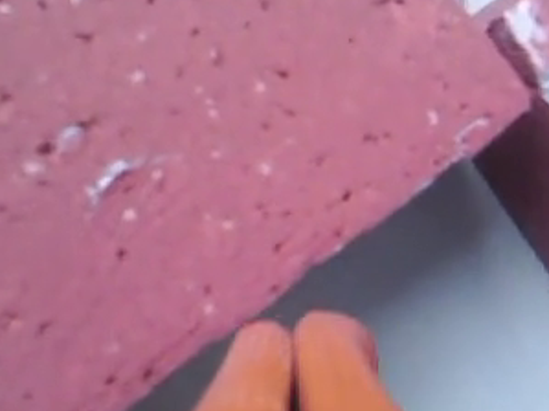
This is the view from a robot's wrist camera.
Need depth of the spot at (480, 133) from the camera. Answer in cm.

Approx. 12.1 centimeters.

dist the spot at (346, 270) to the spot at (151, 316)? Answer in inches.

Approx. 2.5 inches.

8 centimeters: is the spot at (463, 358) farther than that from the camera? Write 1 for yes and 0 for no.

1

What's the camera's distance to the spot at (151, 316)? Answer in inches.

Approx. 4.7 inches.

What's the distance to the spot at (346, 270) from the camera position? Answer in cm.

Approx. 17.4 centimeters.

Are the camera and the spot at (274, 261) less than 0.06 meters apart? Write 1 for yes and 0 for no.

0

